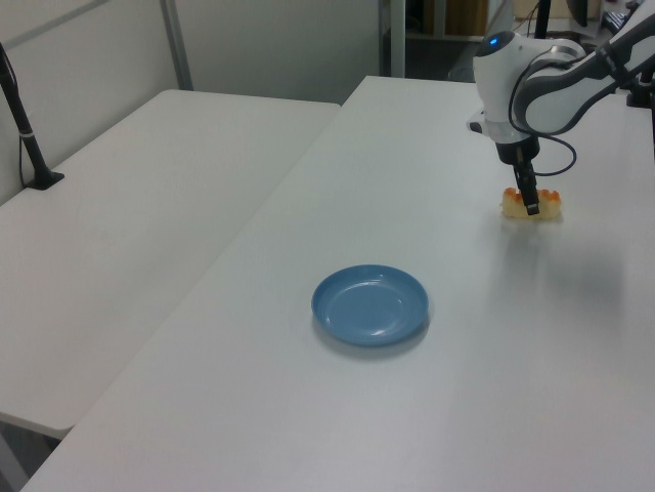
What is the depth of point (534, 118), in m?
0.964
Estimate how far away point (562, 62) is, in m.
0.976
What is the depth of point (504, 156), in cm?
115.4
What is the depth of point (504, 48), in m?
1.008
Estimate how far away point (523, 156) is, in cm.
113.6
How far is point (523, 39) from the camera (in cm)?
102.0
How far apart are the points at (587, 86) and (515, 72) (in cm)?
14.4
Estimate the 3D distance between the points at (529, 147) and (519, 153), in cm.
2.1
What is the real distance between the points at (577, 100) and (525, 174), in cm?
23.3
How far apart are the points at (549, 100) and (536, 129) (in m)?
0.053
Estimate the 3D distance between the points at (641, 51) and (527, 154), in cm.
29.5
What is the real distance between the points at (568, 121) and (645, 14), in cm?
17.4
